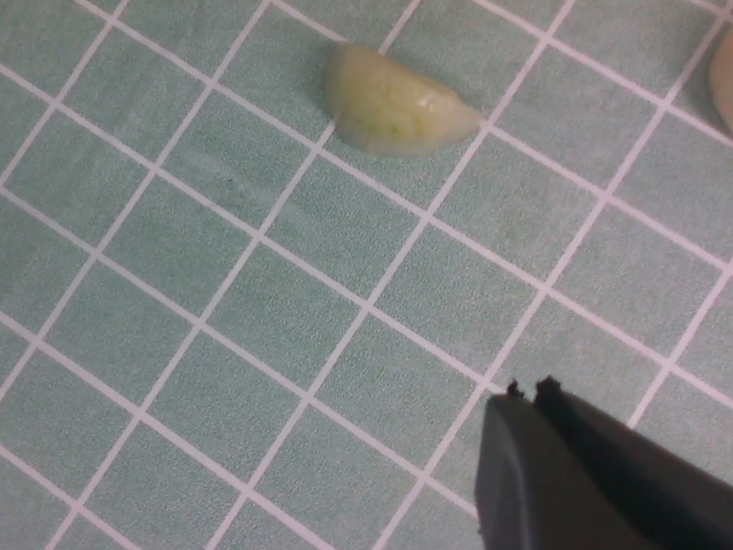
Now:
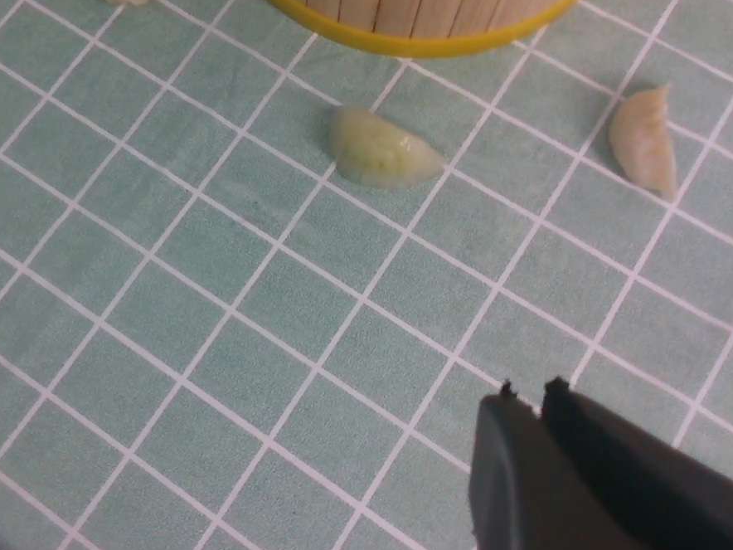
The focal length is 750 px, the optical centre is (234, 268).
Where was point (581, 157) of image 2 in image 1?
[668, 105]
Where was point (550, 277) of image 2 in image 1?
[616, 275]
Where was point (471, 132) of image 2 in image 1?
[518, 73]
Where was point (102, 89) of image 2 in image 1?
[29, 28]
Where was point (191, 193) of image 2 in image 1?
[148, 169]
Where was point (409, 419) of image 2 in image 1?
[424, 463]
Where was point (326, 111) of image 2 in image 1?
[323, 50]
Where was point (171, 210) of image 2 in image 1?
[122, 192]
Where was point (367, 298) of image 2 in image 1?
[373, 305]
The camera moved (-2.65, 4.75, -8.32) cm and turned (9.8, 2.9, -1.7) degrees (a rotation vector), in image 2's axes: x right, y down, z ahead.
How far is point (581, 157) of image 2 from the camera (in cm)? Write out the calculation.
Match in image 1: (668, 105)
Lens distortion: small
Corrected for the turn = (668, 105) rotated by (-9.8, -2.9, 1.7) degrees = (613, 250)
Shift in y = 250 - 157 = 93 px
Pixels from centre = 250 - 268 = -18 px
Depth = (focal length * move down - pixels from centre * move ahead) / shift = (750 * 4.75 - (-18) * (-8.32)) / 93 = (3562.5 - 149.76) / 93 = 3412.74 / 93 = 36.7 cm
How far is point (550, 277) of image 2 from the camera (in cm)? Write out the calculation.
Match in image 1: (616, 275)
Lens distortion: small
Corrected for the turn = (616, 275) rotated by (-9.8, -2.9, 1.7) degrees = (573, 414)
Shift in y = 414 - 277 = 137 px
Pixels from centre = 414 - 268 = 146 px
Depth = (focal length * move down - pixels from centre * move ahead) / shift = (750 * 4.75 - 146 * (-8.32)) / 137 = (3562.5 - (-1214.72)) / 137 = 4777.22 / 137 = 34.9 cm
